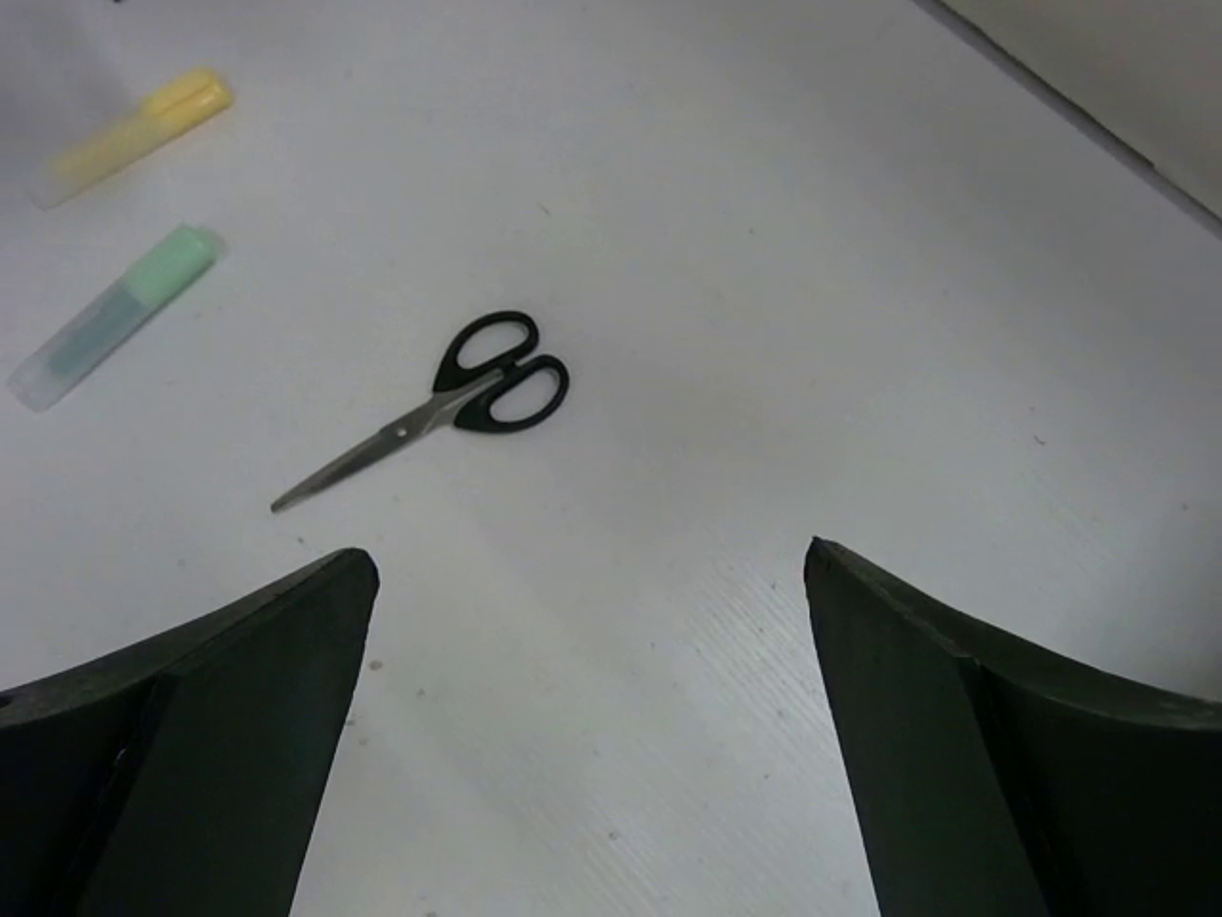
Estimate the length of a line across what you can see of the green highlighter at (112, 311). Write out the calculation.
True size: about 2.4 cm
Edges: (99, 296), (133, 335)
Size in the image = sqrt((133 - 99)^2 + (335 - 296)^2) = 52 px
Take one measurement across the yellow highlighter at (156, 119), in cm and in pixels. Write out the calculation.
True size: about 11.5 cm
Edges: (40, 187), (223, 80)
Size in the image = sqrt((223 - 40)^2 + (187 - 80)^2) = 212 px
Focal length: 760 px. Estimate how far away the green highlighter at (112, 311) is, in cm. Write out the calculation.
Distance from the camera = focal length * true size / size in the image = 760 * 2.4 / 52 = 35.1 cm
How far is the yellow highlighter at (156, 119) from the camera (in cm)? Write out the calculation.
Distance from the camera = focal length * true size / size in the image = 760 * 11.5 / 212 = 41.2 cm
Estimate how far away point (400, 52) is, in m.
0.445
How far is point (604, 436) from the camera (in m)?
0.376
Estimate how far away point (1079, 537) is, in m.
0.366
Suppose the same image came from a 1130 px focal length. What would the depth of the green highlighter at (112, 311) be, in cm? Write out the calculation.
Distance from the camera = focal length * true size / size in the image = 1130 * 2.4 / 52 = 52.2 cm
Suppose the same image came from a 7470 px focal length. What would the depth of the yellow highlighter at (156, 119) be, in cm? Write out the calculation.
Distance from the camera = focal length * true size / size in the image = 7470 * 11.5 / 212 = 405.2 cm
